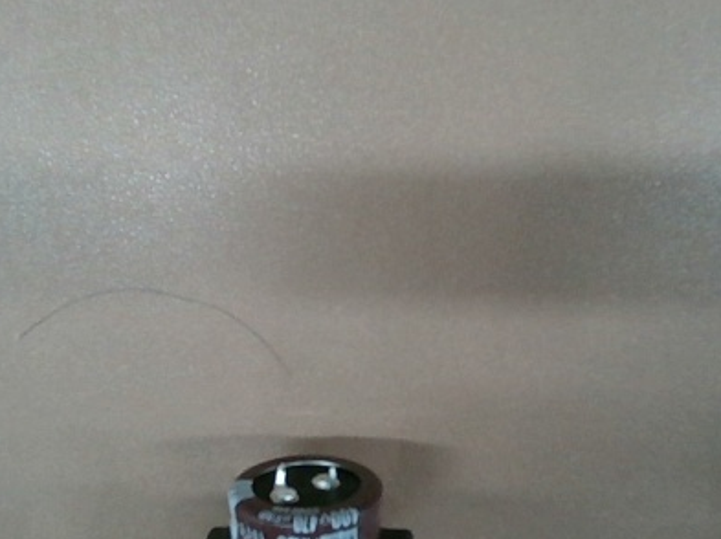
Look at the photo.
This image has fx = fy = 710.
Depth estimate for the point at (525, 261), please. (in meters) Use a full sentence.
The point at (525, 261) appears at a camera distance of 0.161m.
what is distance of the point at (593, 512) to the camera
(in meters) Use a full sentence.
The z-distance from the camera to the point at (593, 512) is 0.166m.
How far would I have to move to get from the point at (676, 442) to the point at (593, 512) in a straight line, in meters? Use a full sentence.
The point at (676, 442) and the point at (593, 512) are 0.025m apart.
What is the distance between the camera and the point at (177, 266), in meters? Use a full sentence.
From the lens, the point at (177, 266) is about 0.165m away.
Is it more than 0.3m from the camera to the point at (668, 13)?
Nope.
how far is the point at (525, 261) from the point at (206, 70) in real life
(in meters) Use a full sentence.
As the crow flies, the point at (206, 70) to the point at (525, 261) is 0.083m.
please estimate depth for the point at (206, 70)
(in meters) Use a full sentence.
The z-distance from the camera to the point at (206, 70) is 0.160m.
Tell me the distance from the viewpoint to the point at (676, 442). (in meters) Use a full sentence.
The point at (676, 442) appears at a camera distance of 0.164m.
